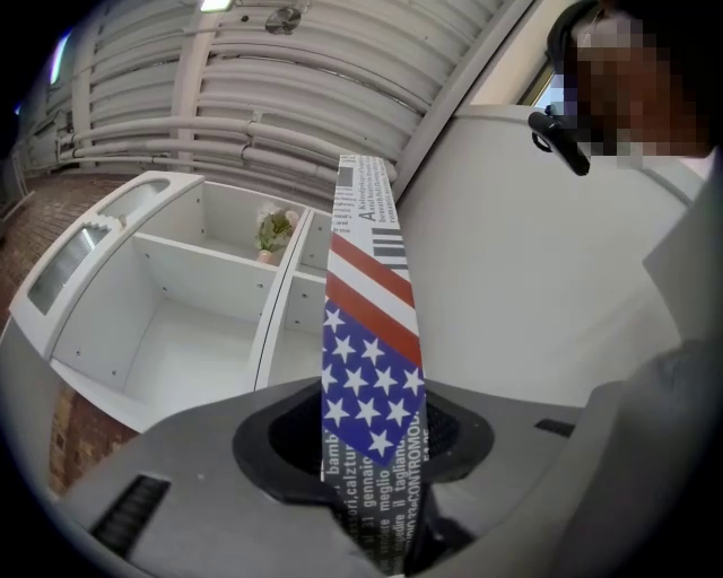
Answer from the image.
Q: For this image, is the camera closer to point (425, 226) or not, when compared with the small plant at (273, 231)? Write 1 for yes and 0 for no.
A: 0
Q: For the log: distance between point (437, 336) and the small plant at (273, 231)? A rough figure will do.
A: 74 centimetres.
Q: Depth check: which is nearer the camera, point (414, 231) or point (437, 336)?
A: Point (437, 336).
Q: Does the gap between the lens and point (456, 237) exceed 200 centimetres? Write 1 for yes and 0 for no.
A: 0
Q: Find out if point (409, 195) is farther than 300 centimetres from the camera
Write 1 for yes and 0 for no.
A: 0
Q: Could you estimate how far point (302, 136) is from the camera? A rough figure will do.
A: 82 centimetres.
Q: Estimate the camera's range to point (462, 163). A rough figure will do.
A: 77 centimetres.
